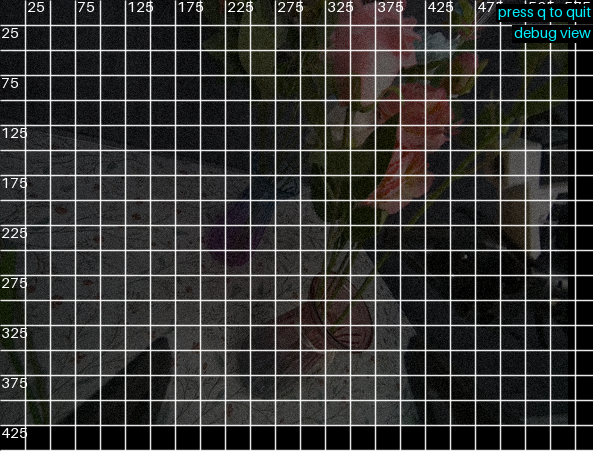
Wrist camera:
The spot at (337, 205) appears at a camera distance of 21.3 cm.
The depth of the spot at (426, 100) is 21.4 cm.
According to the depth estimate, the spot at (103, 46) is 44.6 cm from the camera.
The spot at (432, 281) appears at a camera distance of 22.3 cm.
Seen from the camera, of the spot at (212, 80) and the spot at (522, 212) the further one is the spot at (212, 80).
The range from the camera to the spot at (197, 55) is 51.4 cm.
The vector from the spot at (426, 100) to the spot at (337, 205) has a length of 12.1 cm.
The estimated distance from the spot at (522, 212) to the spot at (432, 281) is 8.7 cm.
